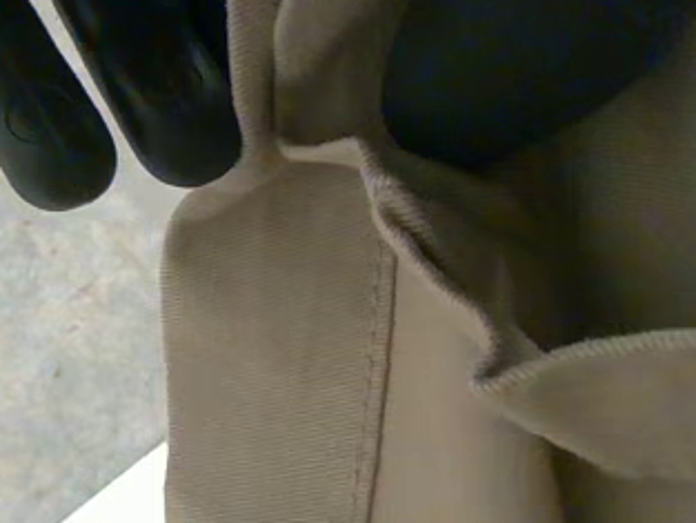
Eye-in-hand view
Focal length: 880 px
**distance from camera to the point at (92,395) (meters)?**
0.695

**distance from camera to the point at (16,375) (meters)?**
0.668

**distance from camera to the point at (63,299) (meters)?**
0.675

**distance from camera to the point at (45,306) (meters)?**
0.670

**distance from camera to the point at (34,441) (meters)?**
0.681

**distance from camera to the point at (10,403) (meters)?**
0.669

